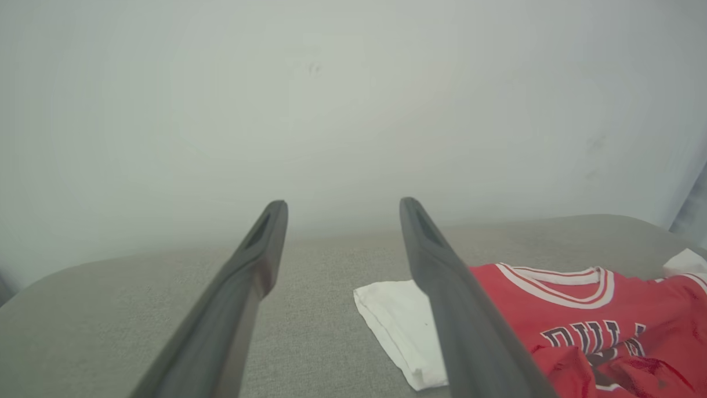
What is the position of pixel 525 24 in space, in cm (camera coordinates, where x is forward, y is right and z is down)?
(53.2, 34.1, -34.7)

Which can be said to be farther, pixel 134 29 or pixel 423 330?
pixel 134 29

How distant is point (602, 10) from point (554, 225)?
479mm

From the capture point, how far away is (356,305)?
0.32 meters

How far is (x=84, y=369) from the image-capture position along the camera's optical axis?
25.1cm

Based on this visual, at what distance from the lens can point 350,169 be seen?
0.59 metres

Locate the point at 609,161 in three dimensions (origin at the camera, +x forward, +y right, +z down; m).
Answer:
(0.741, 0.702, -0.102)

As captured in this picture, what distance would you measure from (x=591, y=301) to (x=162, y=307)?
496 mm

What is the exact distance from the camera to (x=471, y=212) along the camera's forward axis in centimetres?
70.8

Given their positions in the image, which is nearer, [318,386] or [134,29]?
[318,386]

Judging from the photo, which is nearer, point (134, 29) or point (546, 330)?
point (546, 330)

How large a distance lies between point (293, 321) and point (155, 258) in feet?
0.83

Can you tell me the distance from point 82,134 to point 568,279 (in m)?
0.78

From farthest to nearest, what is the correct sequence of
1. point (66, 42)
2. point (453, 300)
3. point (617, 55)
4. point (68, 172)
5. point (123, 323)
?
point (617, 55) → point (68, 172) → point (66, 42) → point (123, 323) → point (453, 300)

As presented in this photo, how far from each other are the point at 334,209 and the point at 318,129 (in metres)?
0.18

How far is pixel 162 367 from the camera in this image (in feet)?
0.17

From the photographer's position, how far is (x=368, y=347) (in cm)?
27.8

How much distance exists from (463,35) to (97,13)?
0.60 meters

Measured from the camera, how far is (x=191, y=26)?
1.399ft

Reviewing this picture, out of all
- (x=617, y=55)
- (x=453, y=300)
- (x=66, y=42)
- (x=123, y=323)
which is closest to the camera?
(x=453, y=300)

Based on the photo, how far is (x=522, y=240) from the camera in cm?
46.5

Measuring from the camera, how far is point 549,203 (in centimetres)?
75.4

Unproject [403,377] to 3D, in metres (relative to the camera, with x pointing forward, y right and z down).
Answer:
(0.252, 0.044, 0.157)
